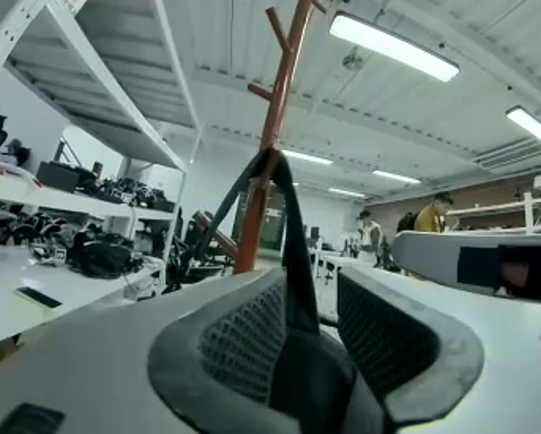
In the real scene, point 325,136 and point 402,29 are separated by 2.63 meters, point to point.
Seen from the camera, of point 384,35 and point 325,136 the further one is point 325,136.
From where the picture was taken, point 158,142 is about 1.34 meters away.
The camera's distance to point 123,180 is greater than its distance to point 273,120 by 0.94 meters.
